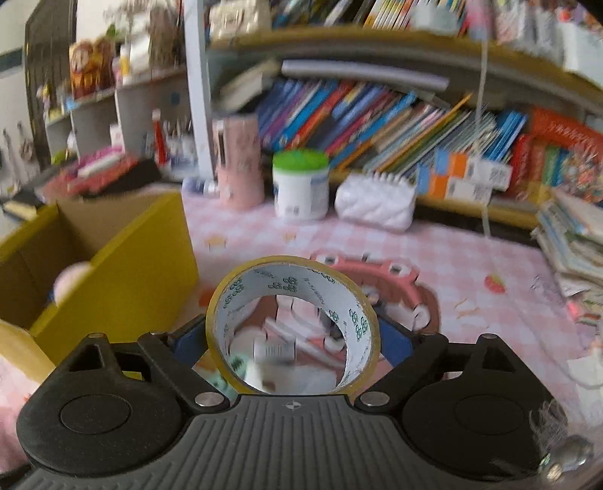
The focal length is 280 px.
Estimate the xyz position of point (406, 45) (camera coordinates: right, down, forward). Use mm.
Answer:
(216, -383, 390)

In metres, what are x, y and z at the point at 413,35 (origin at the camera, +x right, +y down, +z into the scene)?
(0.200, -0.352, 0.327)

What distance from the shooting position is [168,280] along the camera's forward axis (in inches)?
10.68

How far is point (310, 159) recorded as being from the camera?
439 millimetres

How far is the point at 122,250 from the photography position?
19.8 centimetres

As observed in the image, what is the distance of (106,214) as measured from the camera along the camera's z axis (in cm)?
30.8

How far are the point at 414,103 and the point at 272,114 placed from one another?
0.304m

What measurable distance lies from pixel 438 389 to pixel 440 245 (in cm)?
39.6

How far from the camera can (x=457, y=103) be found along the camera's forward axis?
42.1 centimetres

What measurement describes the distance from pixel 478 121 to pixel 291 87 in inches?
15.30

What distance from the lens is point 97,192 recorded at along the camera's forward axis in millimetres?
560

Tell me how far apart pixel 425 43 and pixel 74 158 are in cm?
142.8

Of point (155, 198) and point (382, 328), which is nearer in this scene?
point (382, 328)

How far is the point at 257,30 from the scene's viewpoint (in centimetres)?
40.8

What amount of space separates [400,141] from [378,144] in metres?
0.045

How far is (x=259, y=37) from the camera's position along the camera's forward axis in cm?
42.1

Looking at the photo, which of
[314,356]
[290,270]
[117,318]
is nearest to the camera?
[290,270]

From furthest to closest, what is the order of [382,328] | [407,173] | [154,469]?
[407,173] → [382,328] → [154,469]

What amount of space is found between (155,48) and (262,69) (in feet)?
0.877

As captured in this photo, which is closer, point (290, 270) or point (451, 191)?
point (290, 270)

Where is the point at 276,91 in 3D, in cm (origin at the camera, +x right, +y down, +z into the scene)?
(-3.3, -34.4, 54.3)

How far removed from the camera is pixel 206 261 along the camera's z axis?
1.253 ft

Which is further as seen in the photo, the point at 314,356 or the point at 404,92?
the point at 404,92
